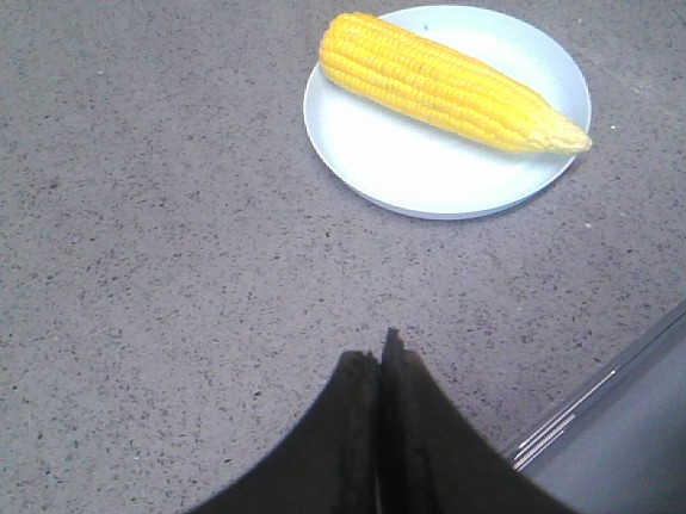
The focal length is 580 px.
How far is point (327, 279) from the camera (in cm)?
33.7
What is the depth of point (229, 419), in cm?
29.8
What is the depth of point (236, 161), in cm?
38.5
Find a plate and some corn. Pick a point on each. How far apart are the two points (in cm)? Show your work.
Plate: at (418, 169), depth ≈ 37.1 cm
Corn: at (412, 74), depth ≈ 35.7 cm
Offset in the image plane ≈ 5.6 cm
Depth offset = 37.1 - 35.7 = 1.4 cm
Straight-line distance = sqrt(offset in the image plane^2 + depth offset^2) = sqrt(5.6^2 + 1.4^2) = 5.8 cm
